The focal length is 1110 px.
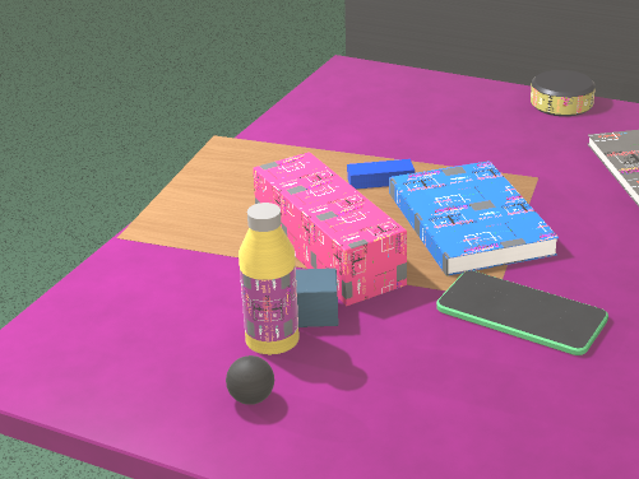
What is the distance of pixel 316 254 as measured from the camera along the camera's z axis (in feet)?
3.727

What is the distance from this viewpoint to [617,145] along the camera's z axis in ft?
4.461

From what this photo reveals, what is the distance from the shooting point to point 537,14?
5.132 feet

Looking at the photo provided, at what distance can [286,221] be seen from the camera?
46.61 inches

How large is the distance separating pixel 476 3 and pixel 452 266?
0.592m

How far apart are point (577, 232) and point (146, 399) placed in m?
0.513

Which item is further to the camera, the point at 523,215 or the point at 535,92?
the point at 535,92

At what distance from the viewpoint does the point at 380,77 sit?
159.8 cm

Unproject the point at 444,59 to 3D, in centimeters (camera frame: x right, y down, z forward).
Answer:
(18.9, -27.4, 166.6)

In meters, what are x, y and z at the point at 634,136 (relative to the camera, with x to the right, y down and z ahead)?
(0.397, -0.129, 1.379)

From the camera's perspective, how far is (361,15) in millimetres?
1693

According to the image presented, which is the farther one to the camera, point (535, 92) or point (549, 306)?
point (535, 92)

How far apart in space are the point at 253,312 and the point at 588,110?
660 mm

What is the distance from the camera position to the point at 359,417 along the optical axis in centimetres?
96.6

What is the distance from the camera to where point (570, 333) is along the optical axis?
3.426 ft

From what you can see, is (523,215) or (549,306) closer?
(549,306)

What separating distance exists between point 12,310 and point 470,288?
1366 millimetres

